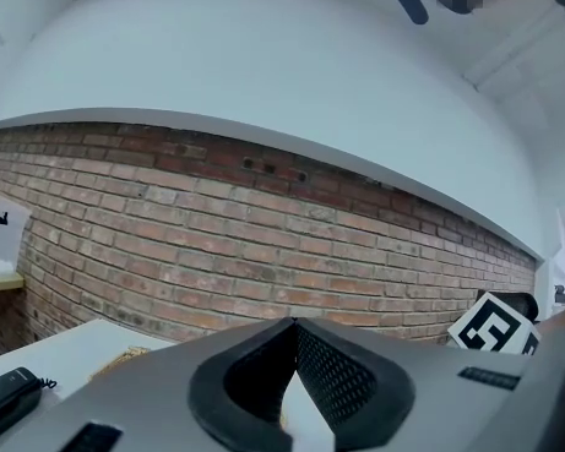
Quick one: pixel (349, 350) or pixel (423, 119), which is farther out from the camera? pixel (423, 119)
Quick one: pixel (291, 311) or pixel (457, 315), which is farther out from the camera? pixel (457, 315)
Quick one: pixel (450, 319) or pixel (206, 303), which is farther out from the camera? pixel (450, 319)
Give the depth of pixel (216, 174) relative to the camera. I need it in millimetres. 603
What's the 3D distance pixel (216, 174) to pixel (423, 119) (millimetres)? 914
Checking: how far is pixel (206, 303) from pixel (291, 311) (millimetres)? 271
